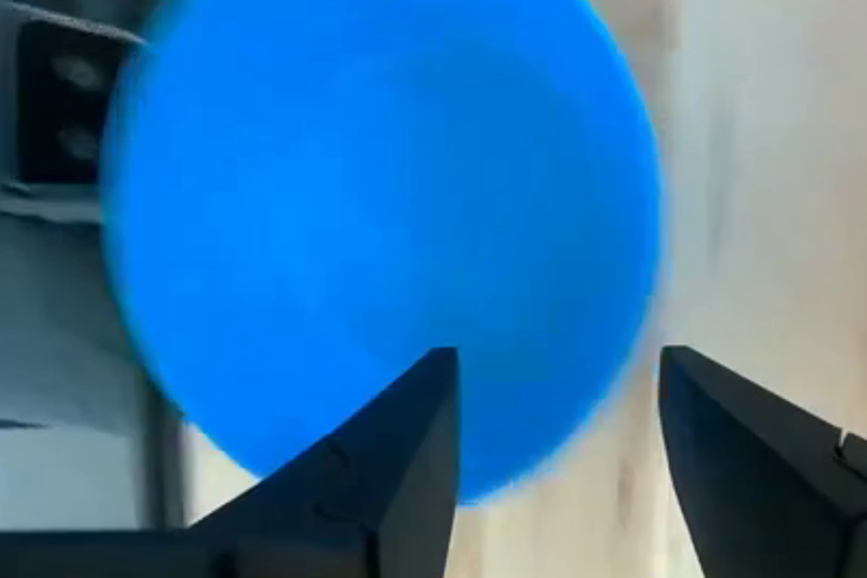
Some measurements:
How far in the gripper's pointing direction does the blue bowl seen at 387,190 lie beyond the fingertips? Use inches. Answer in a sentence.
In the pointing direction, the distance still to close between the jaws and the blue bowl seen at 387,190 is 3.1in.
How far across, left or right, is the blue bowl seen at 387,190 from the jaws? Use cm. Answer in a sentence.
For the fingers to line up with the blue bowl seen at 387,190, the hand should shift 4.2cm to the left.
